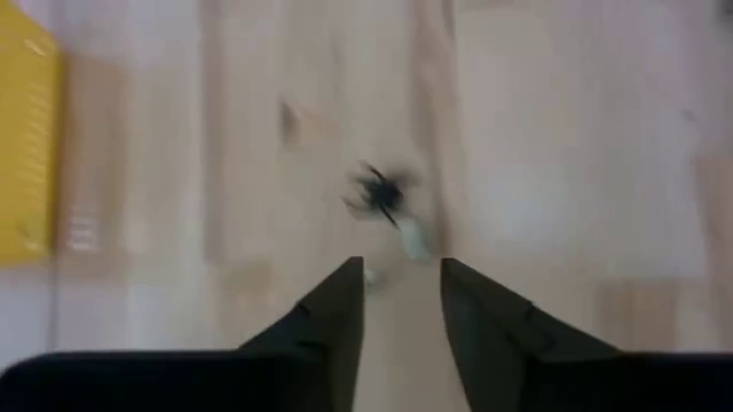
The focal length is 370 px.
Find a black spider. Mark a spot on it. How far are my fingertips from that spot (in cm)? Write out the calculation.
Where the fingertips would meet: at (404, 274), depth: about 11.0 cm
Black spider: at (383, 196), depth: about 17.0 cm
Ahead = object depth - fingertip depth = 17.0 - 11.0 = 6.0 cm
Right of the fingertips: about -0.4 cm
Down from the fingertips: about -2.5 cm
Straight-line distance = sqrt(ahead^2 + right^2 + down^2) = sqrt(6.0^2 + (-0.4)^2 + (-2.5)^2) = 6.5 cm
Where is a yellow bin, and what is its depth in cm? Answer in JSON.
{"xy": [29, 50], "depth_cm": 19.3}
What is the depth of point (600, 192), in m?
0.15
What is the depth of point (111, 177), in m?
0.20
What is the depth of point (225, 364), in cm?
3.4
